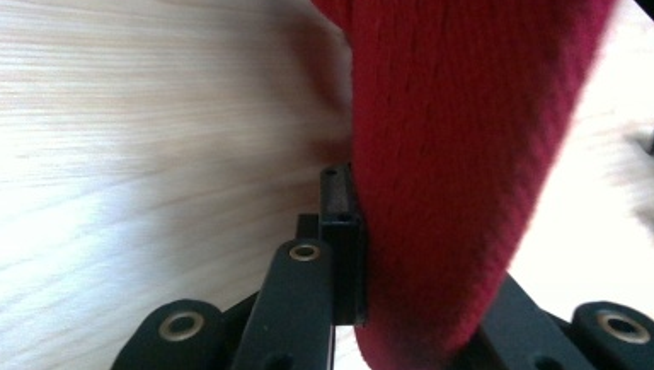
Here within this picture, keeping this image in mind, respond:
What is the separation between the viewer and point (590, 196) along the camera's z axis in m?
0.22

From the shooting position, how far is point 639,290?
0.19 meters

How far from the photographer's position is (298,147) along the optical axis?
0.16m

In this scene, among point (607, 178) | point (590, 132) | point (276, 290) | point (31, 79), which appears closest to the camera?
point (276, 290)

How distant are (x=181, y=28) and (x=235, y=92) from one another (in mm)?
42

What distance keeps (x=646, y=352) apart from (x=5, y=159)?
16.5 centimetres

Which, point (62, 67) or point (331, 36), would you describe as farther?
point (331, 36)

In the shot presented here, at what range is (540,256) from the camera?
0.18 meters

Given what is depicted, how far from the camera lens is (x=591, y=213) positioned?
0.21 meters

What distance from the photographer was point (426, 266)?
0.206ft

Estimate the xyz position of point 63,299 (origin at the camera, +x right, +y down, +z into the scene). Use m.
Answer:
(-0.076, 0.033, 0.106)

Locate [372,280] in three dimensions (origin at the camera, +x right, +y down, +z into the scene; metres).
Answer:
(0.010, 0.021, 0.083)

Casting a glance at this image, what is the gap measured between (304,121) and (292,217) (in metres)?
0.05

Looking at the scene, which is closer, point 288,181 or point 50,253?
point 50,253

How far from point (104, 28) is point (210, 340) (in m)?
0.15

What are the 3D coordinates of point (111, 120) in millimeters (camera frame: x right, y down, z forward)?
(-80, -24, 137)

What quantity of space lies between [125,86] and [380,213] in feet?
0.41

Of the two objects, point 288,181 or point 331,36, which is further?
point 331,36

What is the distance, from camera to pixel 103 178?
0.13 metres

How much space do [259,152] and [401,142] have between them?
0.326 ft

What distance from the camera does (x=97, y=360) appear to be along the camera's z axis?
0.10 meters

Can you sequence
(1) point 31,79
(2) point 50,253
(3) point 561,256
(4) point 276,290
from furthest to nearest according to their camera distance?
(3) point 561,256 > (1) point 31,79 > (2) point 50,253 > (4) point 276,290

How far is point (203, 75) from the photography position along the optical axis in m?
0.16
